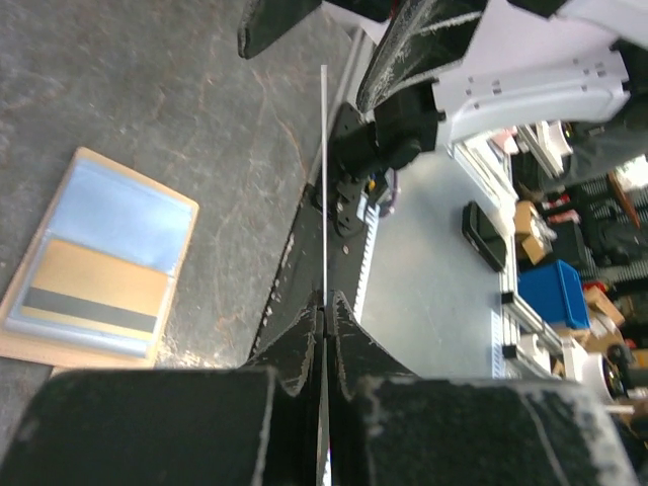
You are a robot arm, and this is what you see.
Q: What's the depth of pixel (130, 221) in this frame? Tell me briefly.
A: Along the camera's viewing axis, pixel (130, 221) is 12.4 inches out.
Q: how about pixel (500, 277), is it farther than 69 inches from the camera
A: no
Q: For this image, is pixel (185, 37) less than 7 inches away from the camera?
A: no
